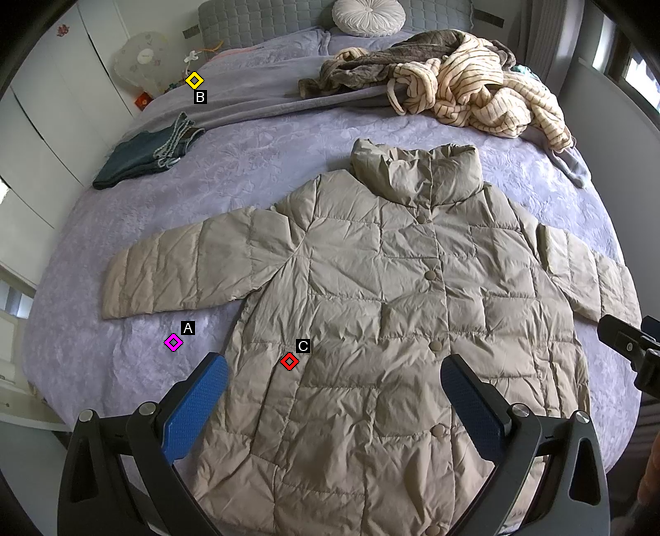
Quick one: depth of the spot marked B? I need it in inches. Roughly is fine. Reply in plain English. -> 30 inches, roughly.
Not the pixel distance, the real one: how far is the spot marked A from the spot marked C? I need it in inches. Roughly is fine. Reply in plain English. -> approx 8 inches
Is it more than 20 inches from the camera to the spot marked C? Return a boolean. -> False
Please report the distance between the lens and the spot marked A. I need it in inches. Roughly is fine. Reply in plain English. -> 13 inches, roughly.
